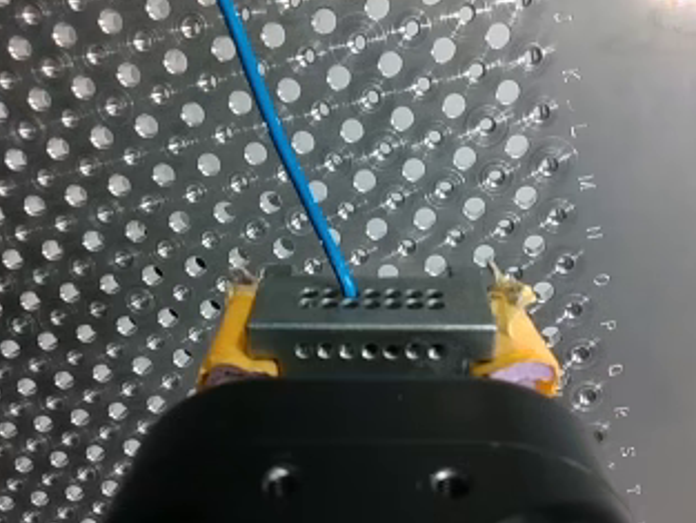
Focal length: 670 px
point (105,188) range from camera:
28.4 centimeters
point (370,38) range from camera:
25.2 centimeters
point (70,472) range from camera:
33.3 centimeters
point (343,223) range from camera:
27.3 centimeters
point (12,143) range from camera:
28.4 centimeters
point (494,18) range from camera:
24.4 centimeters
